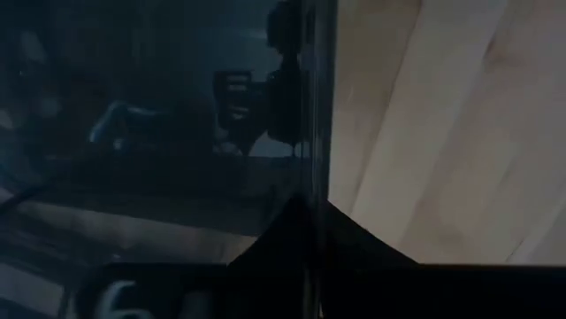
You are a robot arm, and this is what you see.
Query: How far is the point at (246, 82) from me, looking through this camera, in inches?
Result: approx. 8.3 inches
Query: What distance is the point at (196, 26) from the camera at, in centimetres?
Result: approx. 20.2 centimetres
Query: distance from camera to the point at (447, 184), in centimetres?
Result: approx. 21.6 centimetres
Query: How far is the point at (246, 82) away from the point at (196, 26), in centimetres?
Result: approx. 5.2 centimetres
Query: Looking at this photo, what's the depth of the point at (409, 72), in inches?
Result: approx. 7.5 inches
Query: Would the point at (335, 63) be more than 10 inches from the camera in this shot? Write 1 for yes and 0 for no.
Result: 0
